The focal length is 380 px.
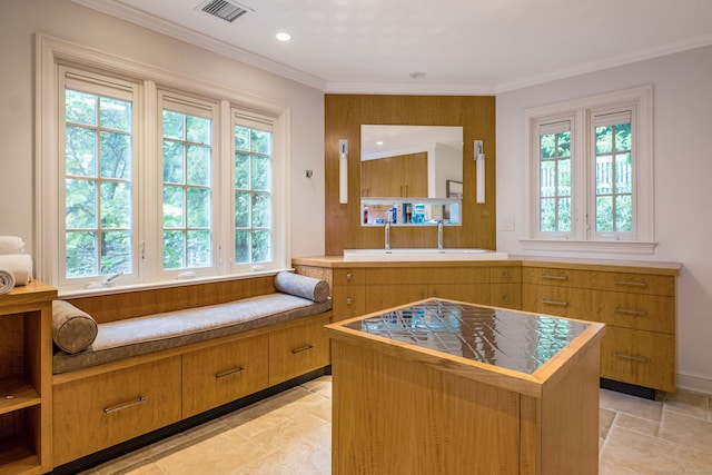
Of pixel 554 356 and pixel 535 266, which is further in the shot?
pixel 535 266

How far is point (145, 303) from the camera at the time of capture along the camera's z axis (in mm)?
2477

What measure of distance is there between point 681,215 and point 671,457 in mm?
1782

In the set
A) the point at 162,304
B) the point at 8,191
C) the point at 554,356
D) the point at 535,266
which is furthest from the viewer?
the point at 535,266

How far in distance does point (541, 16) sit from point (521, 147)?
1.32 metres

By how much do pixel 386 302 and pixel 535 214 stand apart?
5.59 feet

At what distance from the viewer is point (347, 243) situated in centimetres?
375

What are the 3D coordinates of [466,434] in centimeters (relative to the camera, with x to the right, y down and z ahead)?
(31, 56, 108)

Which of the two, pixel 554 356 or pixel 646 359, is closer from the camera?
pixel 554 356

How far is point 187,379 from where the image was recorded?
221cm

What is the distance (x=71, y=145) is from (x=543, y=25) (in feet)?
10.3

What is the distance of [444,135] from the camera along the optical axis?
3.75 meters

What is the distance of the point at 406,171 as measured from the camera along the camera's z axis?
3.66 metres

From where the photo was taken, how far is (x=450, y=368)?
1091mm

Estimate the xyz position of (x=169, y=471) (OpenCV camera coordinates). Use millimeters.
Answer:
(-916, 1148, 1883)

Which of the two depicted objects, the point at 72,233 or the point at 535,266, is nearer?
the point at 72,233

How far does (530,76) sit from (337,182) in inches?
80.2

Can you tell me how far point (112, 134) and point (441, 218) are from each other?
2.75 m

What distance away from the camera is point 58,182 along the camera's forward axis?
2195 millimetres

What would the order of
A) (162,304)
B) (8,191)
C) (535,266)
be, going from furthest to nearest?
(535,266) → (162,304) → (8,191)

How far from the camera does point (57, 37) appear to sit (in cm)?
215

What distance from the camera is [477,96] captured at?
3.78 metres

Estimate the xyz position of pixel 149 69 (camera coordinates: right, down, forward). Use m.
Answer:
(-1.36, -1.11, 2.53)
